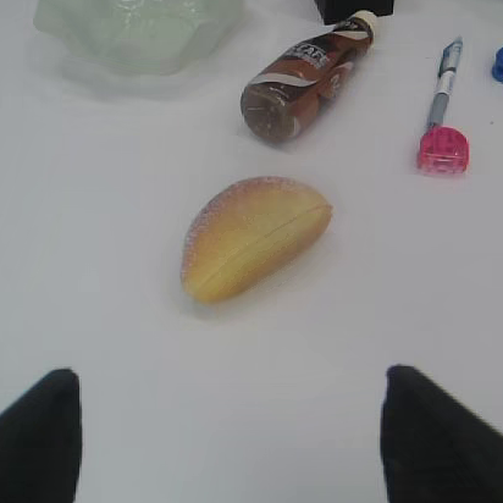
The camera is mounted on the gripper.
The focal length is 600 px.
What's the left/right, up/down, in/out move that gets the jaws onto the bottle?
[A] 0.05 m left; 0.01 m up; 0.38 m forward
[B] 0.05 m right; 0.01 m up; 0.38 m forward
B
